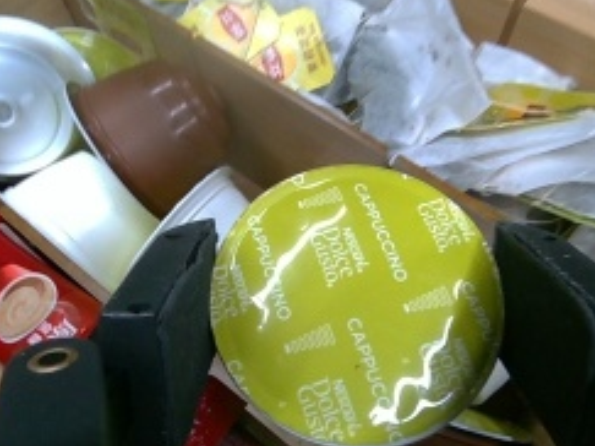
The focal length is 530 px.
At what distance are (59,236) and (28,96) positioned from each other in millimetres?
42

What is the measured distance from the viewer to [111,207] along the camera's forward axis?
0.145 meters

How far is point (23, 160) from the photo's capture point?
151 mm

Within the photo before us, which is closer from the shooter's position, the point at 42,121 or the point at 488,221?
the point at 488,221

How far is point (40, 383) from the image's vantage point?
0.060 metres

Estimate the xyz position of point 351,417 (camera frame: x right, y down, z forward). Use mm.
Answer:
(8, 28, 76)

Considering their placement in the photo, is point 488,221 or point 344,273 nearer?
point 344,273

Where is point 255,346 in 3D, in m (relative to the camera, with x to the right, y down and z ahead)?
(-0.006, 0.019, 0.081)

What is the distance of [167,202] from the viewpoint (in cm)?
15.0

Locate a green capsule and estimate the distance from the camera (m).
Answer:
[358, 305], 0.081 m

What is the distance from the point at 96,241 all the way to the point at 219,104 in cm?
5.2

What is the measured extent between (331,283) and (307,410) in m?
0.019

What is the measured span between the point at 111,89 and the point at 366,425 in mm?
115

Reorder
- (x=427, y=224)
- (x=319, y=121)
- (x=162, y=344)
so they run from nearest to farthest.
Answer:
(x=162, y=344), (x=427, y=224), (x=319, y=121)

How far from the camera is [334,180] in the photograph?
0.092 metres

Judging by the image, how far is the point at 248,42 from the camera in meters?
0.175

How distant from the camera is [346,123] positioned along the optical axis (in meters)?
0.139

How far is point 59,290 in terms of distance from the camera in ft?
0.378
